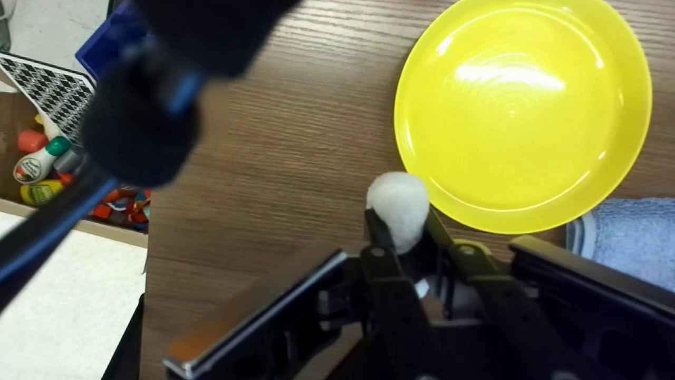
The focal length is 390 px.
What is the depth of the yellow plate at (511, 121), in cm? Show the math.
True size ≈ 18.6 cm
Edge pixels: (393, 117), (650, 117)
Size in the image = 650 - 393 = 257 px
Depth = focal length × true size / size in the image = 390 × 18.6 / 257 = 28.2 cm
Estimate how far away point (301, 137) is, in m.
0.309
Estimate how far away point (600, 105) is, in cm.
30.0
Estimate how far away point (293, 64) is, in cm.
30.1
